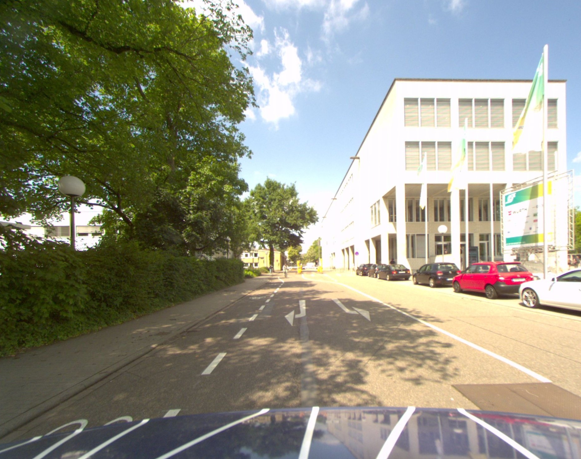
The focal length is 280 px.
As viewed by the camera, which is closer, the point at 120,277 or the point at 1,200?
the point at 1,200

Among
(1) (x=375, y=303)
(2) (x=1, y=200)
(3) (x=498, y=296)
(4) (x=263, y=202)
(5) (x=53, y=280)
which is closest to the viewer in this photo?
(2) (x=1, y=200)

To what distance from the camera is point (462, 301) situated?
35.8 ft

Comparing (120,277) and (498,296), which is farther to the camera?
(498,296)

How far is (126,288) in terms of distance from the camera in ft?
28.5

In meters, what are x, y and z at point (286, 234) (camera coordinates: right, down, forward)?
(-0.50, 1.12, 58.59)

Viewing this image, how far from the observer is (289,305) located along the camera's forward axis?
36.9 feet

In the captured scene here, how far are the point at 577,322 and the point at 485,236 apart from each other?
36.0 metres

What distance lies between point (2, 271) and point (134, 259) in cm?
394

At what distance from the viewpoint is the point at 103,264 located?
778 cm

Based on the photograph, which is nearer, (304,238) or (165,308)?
(165,308)

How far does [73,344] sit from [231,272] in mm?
14818

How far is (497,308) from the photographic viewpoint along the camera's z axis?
369 inches

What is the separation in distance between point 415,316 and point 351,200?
45.9 metres

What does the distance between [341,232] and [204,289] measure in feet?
173

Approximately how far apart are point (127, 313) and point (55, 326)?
2.21 m

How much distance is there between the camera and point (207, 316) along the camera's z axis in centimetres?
955

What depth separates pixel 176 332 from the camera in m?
7.32

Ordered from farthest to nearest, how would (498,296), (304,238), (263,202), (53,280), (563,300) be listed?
1. (304,238)
2. (263,202)
3. (498,296)
4. (563,300)
5. (53,280)

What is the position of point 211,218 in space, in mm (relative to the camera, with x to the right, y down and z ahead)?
(-4245, -523, 16339)

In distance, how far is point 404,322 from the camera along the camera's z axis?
7.11m

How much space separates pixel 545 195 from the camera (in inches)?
419

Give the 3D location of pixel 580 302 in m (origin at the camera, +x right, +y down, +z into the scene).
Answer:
(7.66, 1.89, 6.59)
